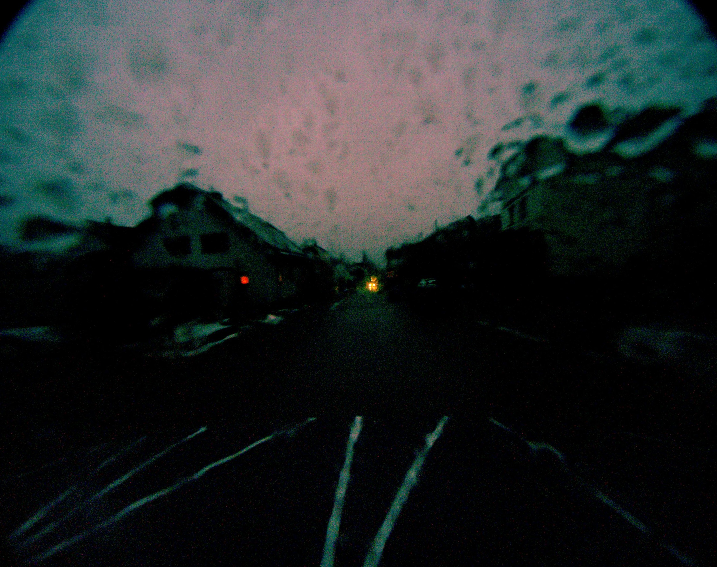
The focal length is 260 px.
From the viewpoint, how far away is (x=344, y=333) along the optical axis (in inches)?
365

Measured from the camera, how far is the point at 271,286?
59.8 ft

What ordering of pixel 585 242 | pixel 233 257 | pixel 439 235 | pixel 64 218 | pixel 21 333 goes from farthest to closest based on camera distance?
pixel 439 235, pixel 64 218, pixel 233 257, pixel 585 242, pixel 21 333

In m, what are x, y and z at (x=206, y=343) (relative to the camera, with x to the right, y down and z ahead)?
(-3.94, 1.53, 6.62)

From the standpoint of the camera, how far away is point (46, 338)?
21.5ft

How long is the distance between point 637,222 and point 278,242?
2155 centimetres

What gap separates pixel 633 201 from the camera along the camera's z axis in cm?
1113

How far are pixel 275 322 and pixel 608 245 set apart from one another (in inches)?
593

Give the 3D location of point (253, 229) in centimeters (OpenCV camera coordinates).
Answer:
(-797, -407, 1947)

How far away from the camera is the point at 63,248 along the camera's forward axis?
3131 cm

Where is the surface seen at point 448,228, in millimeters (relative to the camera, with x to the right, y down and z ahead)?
(15950, -9708, 46200)

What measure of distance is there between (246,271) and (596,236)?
774 inches

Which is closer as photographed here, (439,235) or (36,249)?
(36,249)

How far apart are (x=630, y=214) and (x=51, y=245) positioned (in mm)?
52865

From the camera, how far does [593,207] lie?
37.6 ft

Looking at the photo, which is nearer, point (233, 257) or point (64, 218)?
point (233, 257)

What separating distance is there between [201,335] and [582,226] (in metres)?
15.5

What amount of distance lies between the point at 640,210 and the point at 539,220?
3.63m

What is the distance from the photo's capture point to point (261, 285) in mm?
18247

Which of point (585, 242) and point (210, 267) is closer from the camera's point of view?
point (585, 242)

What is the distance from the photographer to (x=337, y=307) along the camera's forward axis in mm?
19170

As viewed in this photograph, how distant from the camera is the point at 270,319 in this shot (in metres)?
11.9

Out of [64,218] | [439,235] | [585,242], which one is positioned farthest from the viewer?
[439,235]
